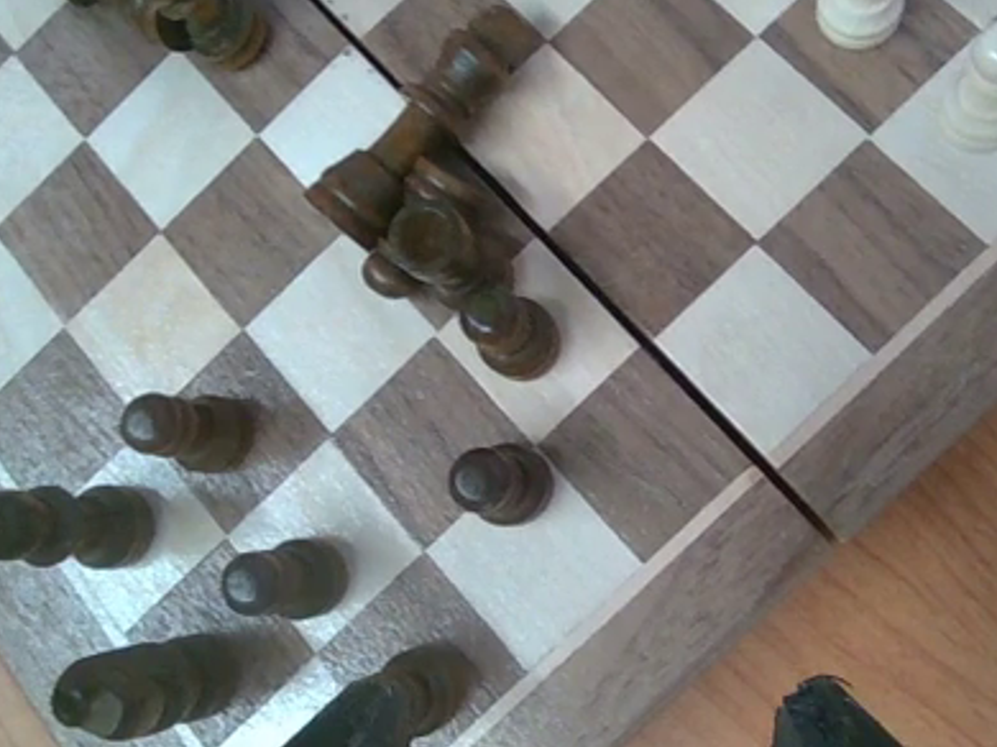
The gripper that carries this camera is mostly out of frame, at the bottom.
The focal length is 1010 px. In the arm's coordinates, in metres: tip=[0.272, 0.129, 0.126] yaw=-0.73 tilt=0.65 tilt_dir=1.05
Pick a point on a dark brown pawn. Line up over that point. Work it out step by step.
Dark brown pawn: pixel (297, 581)
Where the gripper would land: (670, 652)
Gap right in the image ≈ -0.066 m
Gap up in the image ≈ 0.012 m
Image right, in the arm's axes = (cos(yaw), sin(yaw)) = (cos(-0.73), sin(-0.73)) = (0.745, -0.667)
Image up, in the arm's axes = (-sin(yaw), cos(yaw)) = (0.667, 0.745)
Move = gap right · image right + gap up · image up = -0.066 · (0.745, -0.667) + 0.012 · (0.667, 0.745) = (-0.041, 0.053) m
Goal = tip + move = (0.272, 0.129) + (-0.041, 0.053) = (0.231, 0.182) m
Distance to move = √((-0.041)² + 0.053²) = 0.067 m
Lined up before moving (within 0.02 m)? 0.067 ≥ 0.02, so no
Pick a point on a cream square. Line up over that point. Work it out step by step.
Cream square: pixel (757, 136)
Where the gripper would land: (670, 652)
Gap right in the image ≈ 0.019 m
Gap up in the image ≈ 0.099 m
Image right, in the arm's axes = (cos(yaw), sin(yaw)) = (cos(-0.73), sin(-0.73)) = (0.745, -0.667)
Image up, in the arm's axes = (-sin(yaw), cos(yaw)) = (0.667, 0.745)
Move = gap right · image right + gap up · image up = 0.019 · (0.745, -0.667) + 0.099 · (0.667, 0.745) = (0.080, 0.061) m
Goal = tip + move = (0.272, 0.129) + (0.080, 0.061) = (0.352, 0.190) m
Distance to move = √(0.080² + 0.061²) = 0.101 m
Lined up before moving (within 0.02 m)? 0.101 ≥ 0.02, so no
